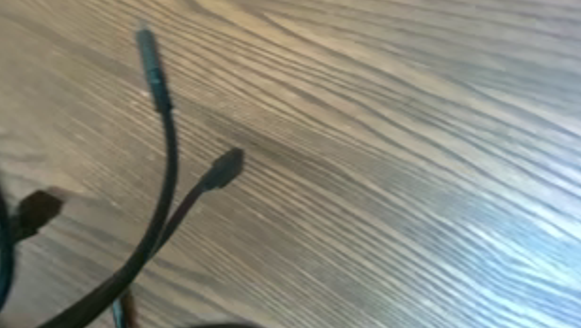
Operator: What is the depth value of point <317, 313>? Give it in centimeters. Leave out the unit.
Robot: 34.4
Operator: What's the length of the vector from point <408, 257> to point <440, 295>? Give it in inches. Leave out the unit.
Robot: 0.9
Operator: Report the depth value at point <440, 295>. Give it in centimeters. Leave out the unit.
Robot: 32.5
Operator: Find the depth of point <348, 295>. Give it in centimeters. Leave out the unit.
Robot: 34.1
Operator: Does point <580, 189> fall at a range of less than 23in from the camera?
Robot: Yes.
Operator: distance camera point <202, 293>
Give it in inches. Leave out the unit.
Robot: 14.6
